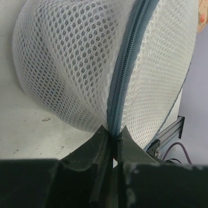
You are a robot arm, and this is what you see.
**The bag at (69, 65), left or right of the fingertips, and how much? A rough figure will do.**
3 cm to the left

